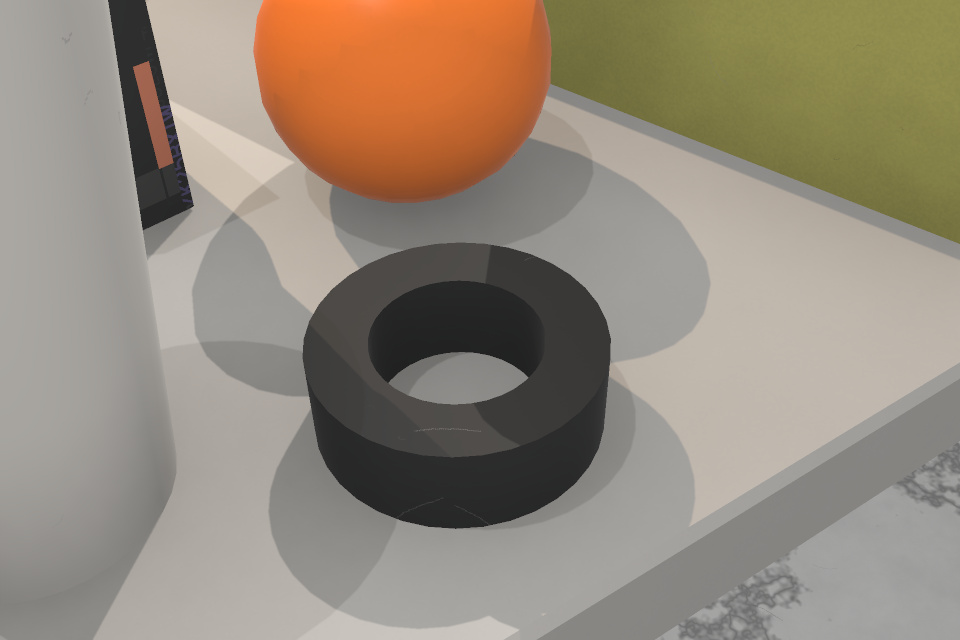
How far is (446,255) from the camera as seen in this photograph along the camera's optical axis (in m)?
0.215

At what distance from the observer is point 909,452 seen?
0.739ft

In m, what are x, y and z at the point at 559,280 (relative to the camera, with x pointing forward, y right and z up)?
(0.209, 0.015, 0.007)

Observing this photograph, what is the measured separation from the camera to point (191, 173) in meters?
0.269

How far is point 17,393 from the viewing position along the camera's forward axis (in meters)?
0.148

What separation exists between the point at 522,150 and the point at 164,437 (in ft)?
0.409

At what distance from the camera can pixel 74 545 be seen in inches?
6.91

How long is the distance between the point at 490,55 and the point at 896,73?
0.284 feet

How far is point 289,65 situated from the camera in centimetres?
22.4

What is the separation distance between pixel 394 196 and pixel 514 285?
4.6 centimetres

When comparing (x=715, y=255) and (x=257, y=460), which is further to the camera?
(x=715, y=255)

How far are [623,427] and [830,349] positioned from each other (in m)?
0.048

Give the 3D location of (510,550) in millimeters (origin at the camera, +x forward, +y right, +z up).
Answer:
(186, 5, -39)

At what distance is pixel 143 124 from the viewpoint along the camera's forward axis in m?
0.237

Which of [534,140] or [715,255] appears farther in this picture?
[534,140]

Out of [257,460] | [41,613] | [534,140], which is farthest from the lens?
[534,140]

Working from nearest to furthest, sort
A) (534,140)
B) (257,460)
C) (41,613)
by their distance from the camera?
(41,613) < (257,460) < (534,140)

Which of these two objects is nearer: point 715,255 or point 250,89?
point 715,255

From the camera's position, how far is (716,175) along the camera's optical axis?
26.5cm

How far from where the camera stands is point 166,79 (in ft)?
0.991

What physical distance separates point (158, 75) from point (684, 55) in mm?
122

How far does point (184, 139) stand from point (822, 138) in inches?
6.16

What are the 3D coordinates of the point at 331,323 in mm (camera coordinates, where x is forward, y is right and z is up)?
(201, -27, -1)
